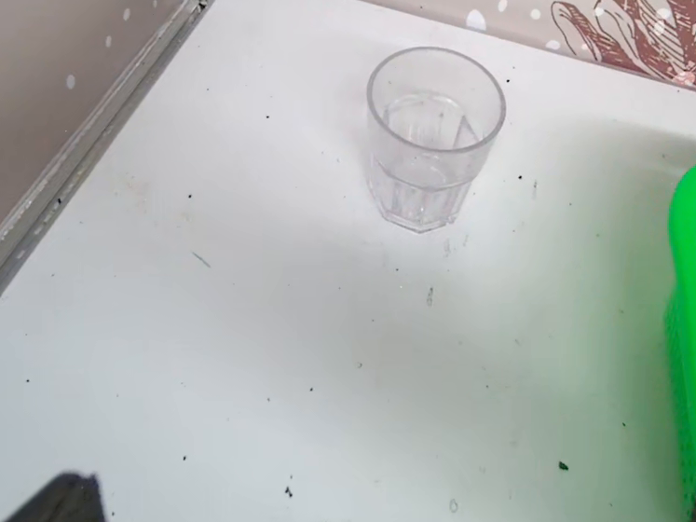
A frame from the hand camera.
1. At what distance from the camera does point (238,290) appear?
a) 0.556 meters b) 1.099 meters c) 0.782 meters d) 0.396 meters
d)
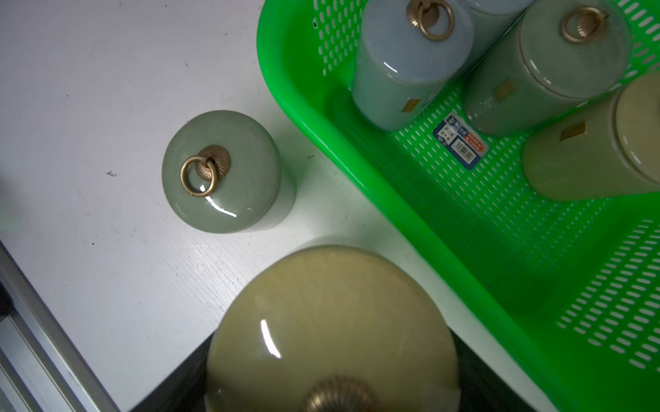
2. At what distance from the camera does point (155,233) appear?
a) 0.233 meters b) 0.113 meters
a)
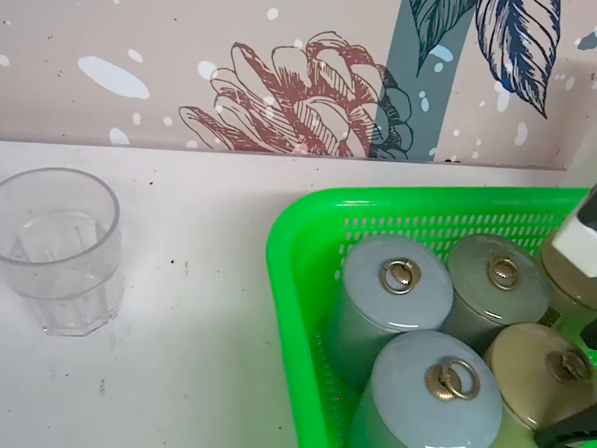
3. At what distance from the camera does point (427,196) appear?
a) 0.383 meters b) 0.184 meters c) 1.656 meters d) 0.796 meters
a)
